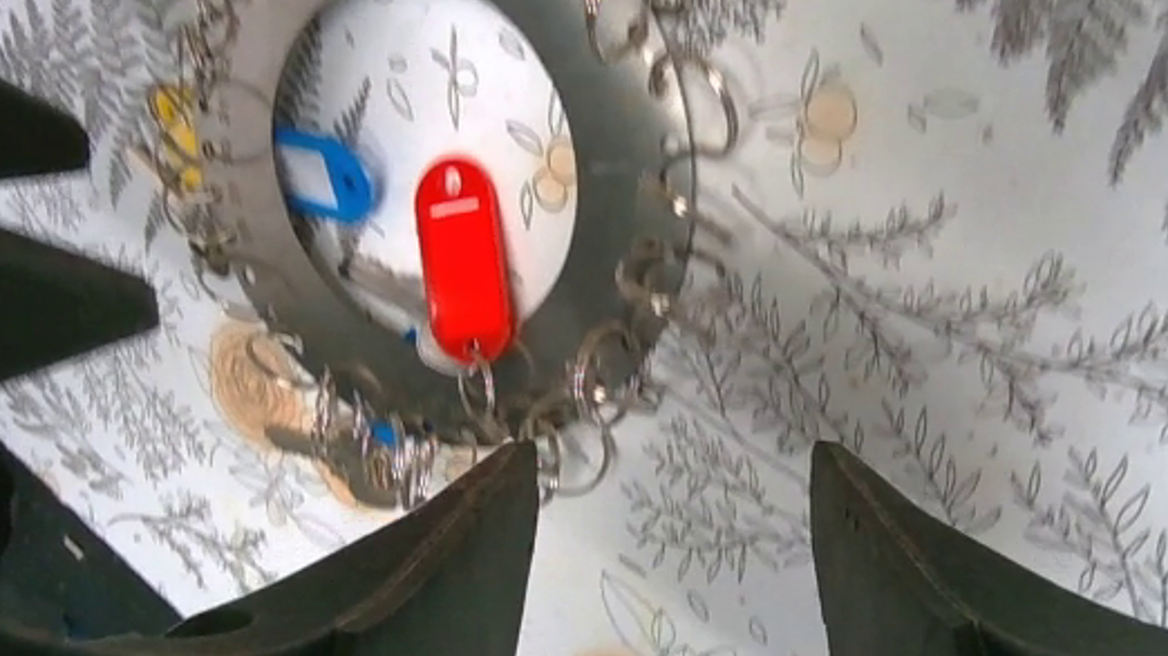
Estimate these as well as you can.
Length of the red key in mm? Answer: Approximately 49 mm.
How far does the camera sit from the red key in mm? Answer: The depth is 206 mm.
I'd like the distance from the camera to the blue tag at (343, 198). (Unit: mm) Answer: The depth is 220 mm.
